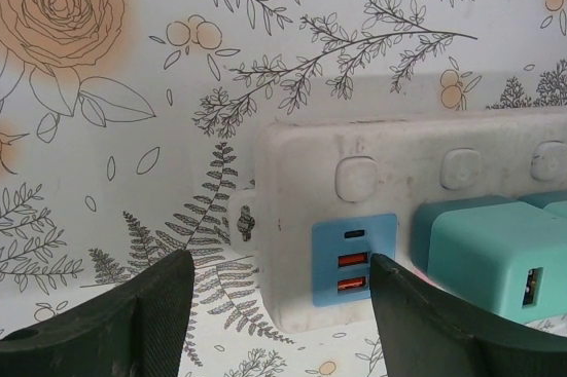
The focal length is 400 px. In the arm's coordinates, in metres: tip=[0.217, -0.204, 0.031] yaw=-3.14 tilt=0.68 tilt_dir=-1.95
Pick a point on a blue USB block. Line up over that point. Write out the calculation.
Blue USB block: pixel (345, 243)
Going straight down, the gripper lands at: (279, 260)
Gap right in the picture ~ 0.022 m
Gap up in the picture ~ 0.007 m
Picture right, in the arm's axes = (cos(yaw), sin(yaw)) = (cos(-3.14), sin(-3.14)) = (-1.000, -0.002)
Picture up, in the arm's axes = (-sin(yaw), cos(yaw)) = (0.002, -1.000)
Move = gap right * picture right + gap up * picture up = 0.022 * (-1.000, -0.002) + 0.007 * (0.002, -1.000) = (-0.022, -0.007) m
Goal = tip + move = (0.217, -0.204) + (-0.022, -0.007) = (0.195, -0.211) m
Distance to move = sqrt((-0.022)**2 + (-0.007)**2) = 0.023 m
Lined up to begin with (within 0.02 m)? 0.023 >= 0.02, so no
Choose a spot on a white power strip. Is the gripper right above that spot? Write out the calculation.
White power strip: pixel (517, 152)
Going straight down, the gripper lands at: (279, 260)
Gap right in the picture ~ 0.091 m
Gap up in the picture ~ 0.038 m
Picture right, in the arm's axes = (cos(yaw), sin(yaw)) = (cos(-3.14), sin(-3.14)) = (-1.000, -0.002)
Picture up, in the arm's axes = (-sin(yaw), cos(yaw)) = (0.002, -1.000)
Move = gap right * picture right + gap up * picture up = 0.091 * (-1.000, -0.002) + 0.038 * (0.002, -1.000) = (-0.091, -0.038) m
Goal = tip + move = (0.217, -0.204) + (-0.091, -0.038) = (0.126, -0.242) m
Distance to move = sqrt((-0.091)**2 + (-0.038)**2) = 0.099 m
Lined up (within 0.02 m)? 0.099 >= 0.02, so no
